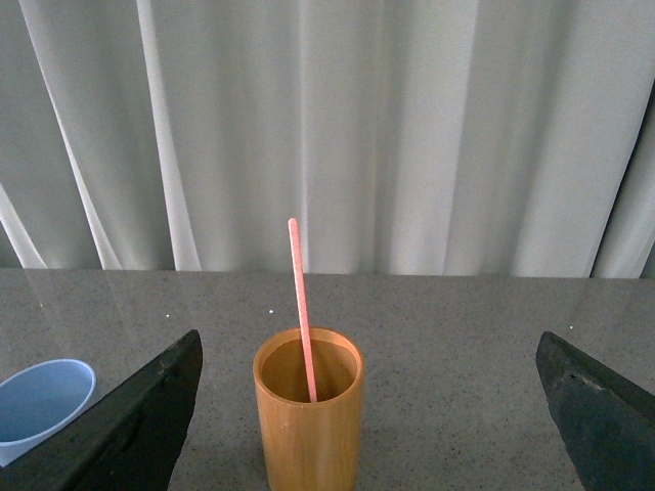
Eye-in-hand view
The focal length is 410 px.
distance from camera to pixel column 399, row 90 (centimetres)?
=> I'd estimate 52.9 cm.
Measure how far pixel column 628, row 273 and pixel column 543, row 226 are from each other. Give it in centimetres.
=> 16.6 cm
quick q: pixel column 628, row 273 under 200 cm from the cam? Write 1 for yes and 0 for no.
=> 1
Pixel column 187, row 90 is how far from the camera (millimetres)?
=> I'd estimate 511 mm.
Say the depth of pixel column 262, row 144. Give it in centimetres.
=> Pixel column 262, row 144 sits about 58.4 cm away.
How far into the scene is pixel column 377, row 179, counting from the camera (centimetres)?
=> Pixel column 377, row 179 sits about 60.4 cm away.
